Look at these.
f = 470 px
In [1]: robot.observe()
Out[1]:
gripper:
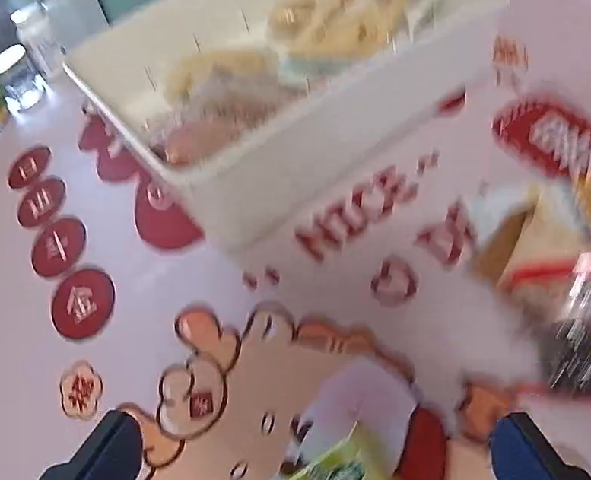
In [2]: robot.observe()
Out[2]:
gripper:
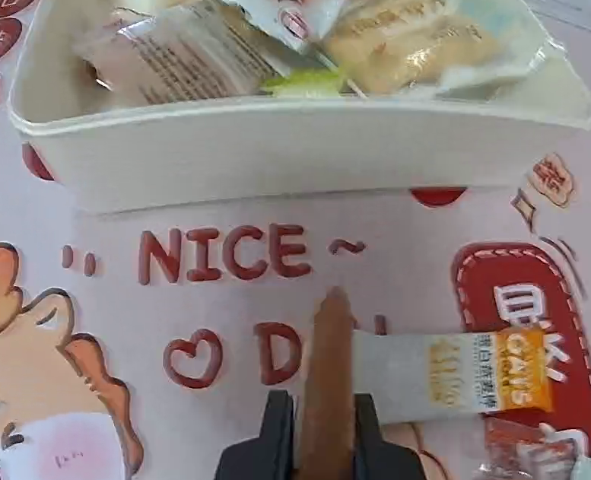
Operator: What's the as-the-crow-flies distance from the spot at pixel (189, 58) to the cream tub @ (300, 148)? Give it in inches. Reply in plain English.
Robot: Close to 3.4 in.
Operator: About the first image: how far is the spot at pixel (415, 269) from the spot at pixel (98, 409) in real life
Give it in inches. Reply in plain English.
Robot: About 8.5 in.
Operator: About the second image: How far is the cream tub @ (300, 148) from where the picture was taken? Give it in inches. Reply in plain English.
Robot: I'd say 8.7 in.
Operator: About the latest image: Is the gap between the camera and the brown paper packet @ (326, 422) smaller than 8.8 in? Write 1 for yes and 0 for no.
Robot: 1
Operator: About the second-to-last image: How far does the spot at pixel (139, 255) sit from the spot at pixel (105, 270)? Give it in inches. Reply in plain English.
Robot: About 1.1 in, straight-line.
